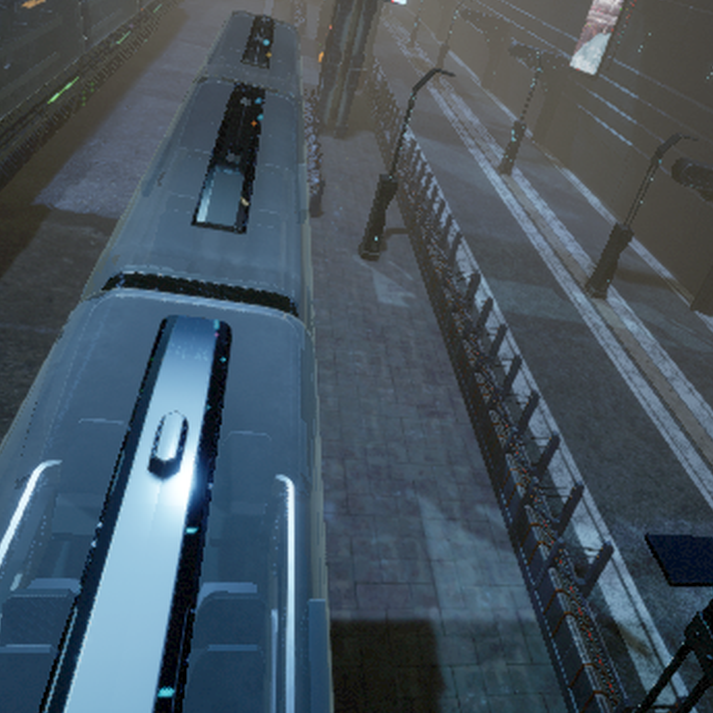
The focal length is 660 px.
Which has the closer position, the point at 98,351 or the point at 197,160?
the point at 98,351

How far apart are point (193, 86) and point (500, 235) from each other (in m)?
18.4

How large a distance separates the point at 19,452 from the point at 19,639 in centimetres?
827

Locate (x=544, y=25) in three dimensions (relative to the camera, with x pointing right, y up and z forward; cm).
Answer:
(1154, 2038, 3713)

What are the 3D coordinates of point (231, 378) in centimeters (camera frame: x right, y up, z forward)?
(-127, -16, 735)

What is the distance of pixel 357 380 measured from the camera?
47.3ft

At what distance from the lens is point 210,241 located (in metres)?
11.3

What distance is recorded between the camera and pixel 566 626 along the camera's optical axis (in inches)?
386

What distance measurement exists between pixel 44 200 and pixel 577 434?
52.6 feet

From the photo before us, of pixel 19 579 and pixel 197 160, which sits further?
pixel 197 160

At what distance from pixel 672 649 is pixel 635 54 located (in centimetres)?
2618

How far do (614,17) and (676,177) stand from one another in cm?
1631

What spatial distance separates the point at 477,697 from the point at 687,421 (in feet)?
31.4

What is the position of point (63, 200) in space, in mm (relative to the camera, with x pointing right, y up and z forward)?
(-8403, 4736, 20087)

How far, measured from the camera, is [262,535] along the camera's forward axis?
9.06 m

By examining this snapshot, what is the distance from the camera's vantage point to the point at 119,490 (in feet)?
14.3

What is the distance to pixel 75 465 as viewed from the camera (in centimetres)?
613

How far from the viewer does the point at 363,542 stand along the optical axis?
11145 millimetres

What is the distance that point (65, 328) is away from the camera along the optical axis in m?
15.5

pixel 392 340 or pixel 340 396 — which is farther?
pixel 392 340

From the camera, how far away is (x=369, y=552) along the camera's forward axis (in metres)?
11.0

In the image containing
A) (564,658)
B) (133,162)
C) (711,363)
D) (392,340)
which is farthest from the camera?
(133,162)

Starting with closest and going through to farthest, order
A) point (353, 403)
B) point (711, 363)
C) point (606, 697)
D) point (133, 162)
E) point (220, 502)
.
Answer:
1. point (220, 502)
2. point (606, 697)
3. point (353, 403)
4. point (711, 363)
5. point (133, 162)
